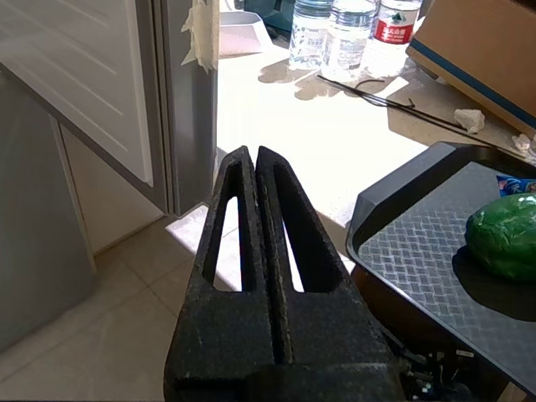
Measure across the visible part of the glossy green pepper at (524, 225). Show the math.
Actual span: about 8.7 cm
Endpoints: (524, 193), (524, 281)
Apparent span = 281 - 193 = 88 px
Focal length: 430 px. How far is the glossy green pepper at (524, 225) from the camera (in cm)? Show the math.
Depth = focal length * actual span / apparent span = 430 * 8.7 / 88 = 42.5 cm
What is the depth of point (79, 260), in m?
1.245
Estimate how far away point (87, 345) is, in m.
1.259
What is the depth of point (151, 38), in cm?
42.0
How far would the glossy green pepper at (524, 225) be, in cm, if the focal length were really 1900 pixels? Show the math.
Depth = focal length * actual span / apparent span = 1900 * 8.7 / 88 = 187.8 cm
